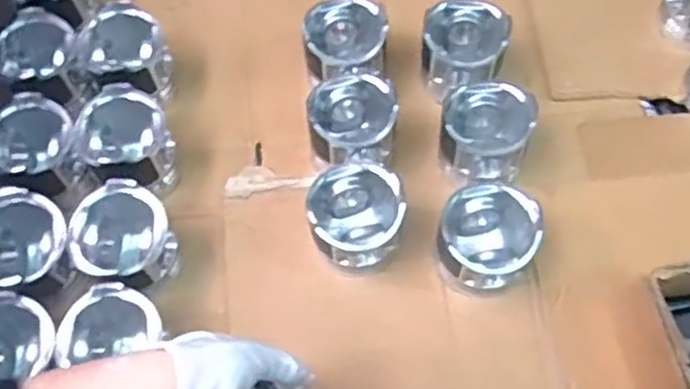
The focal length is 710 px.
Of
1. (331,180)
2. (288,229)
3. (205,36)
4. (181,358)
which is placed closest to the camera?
(181,358)

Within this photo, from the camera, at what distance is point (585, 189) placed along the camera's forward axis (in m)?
0.683

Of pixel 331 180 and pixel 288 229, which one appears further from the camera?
pixel 288 229

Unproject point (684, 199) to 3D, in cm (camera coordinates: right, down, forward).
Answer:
(32.6, 0.4, 68.0)

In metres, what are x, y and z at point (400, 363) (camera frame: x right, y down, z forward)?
(0.048, 0.146, 0.617)

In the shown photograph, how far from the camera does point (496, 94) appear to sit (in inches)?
26.18

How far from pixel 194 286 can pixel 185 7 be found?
0.330 meters

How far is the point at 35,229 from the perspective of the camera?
65.4 centimetres

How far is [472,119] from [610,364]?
0.252m

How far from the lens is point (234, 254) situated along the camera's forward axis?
67.6 centimetres

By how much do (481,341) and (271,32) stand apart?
40.3 centimetres

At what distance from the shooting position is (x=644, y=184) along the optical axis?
0.692 meters

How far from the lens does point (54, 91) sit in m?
0.693

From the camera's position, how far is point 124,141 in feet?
2.234

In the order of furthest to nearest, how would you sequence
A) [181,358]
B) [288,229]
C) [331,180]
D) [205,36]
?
[205,36] > [288,229] > [331,180] > [181,358]

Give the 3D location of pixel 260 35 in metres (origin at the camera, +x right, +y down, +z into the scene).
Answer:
(-0.093, -0.176, 0.790)

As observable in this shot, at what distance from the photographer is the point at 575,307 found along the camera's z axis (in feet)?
2.065

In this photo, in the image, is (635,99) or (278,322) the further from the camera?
(635,99)

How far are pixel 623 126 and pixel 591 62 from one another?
8.0cm

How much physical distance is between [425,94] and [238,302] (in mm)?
285

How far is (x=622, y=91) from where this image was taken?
0.743m

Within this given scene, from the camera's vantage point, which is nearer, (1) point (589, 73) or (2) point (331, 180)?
(2) point (331, 180)

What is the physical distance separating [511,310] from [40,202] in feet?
1.381
